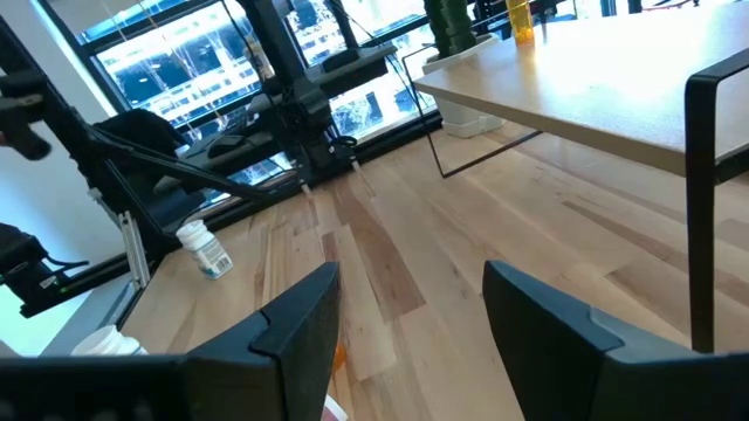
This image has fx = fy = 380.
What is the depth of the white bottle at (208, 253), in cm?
55.5
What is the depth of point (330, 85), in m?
1.07
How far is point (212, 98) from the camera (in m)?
2.97
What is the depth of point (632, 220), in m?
0.34
